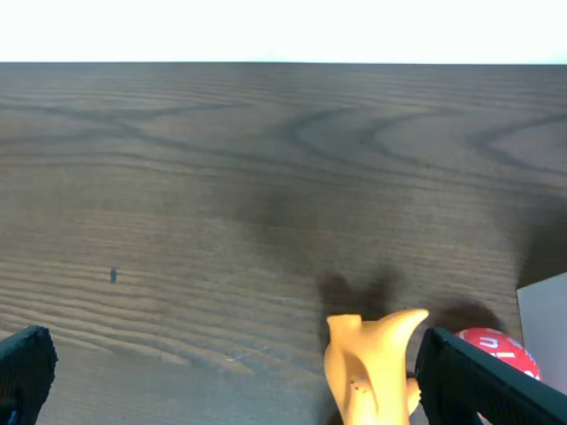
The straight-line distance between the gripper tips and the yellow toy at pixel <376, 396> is 21.0 cm.
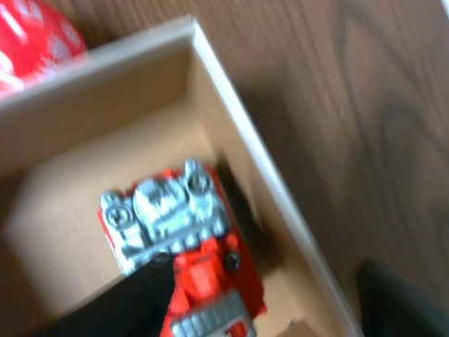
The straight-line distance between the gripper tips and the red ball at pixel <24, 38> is 14.5 cm.
